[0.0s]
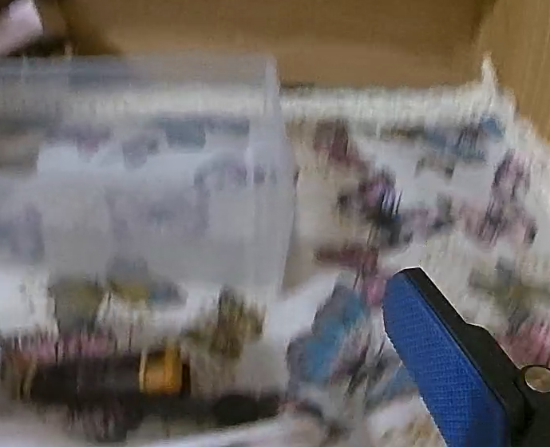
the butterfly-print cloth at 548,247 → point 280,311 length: 19.8 cm
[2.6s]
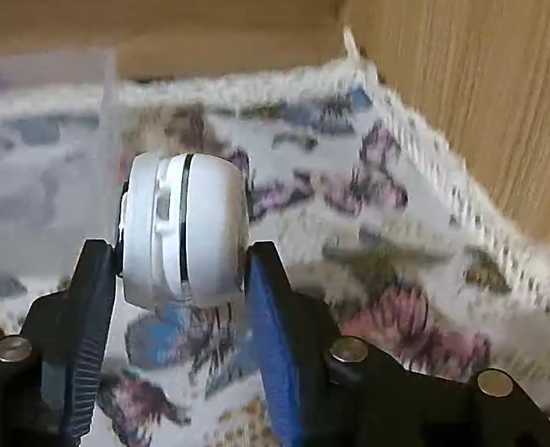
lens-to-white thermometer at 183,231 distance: 11.7 cm
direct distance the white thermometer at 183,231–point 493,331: 18.2 cm
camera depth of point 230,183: 12.3 cm
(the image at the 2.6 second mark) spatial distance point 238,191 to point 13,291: 17.2 cm
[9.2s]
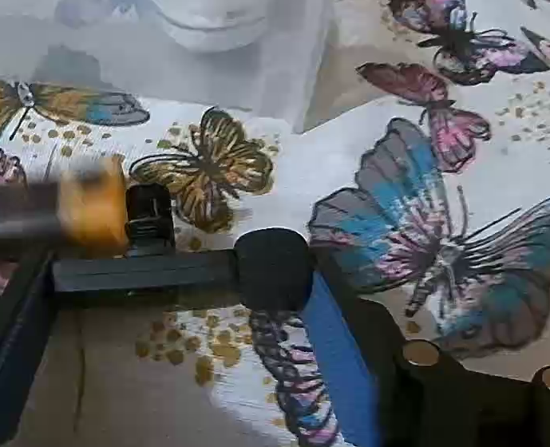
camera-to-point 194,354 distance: 11.6 cm
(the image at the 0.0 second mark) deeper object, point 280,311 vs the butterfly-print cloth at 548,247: the butterfly-print cloth at 548,247
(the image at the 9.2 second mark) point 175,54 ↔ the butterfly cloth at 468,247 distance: 10.8 cm
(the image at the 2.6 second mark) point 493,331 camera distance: 22.8 cm
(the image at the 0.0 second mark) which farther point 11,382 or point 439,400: point 11,382
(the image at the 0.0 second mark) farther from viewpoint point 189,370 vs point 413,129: point 413,129
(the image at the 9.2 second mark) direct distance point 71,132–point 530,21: 23.5 cm
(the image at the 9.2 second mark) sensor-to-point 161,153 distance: 14.6 cm
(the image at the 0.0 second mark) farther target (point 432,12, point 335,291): point 432,12
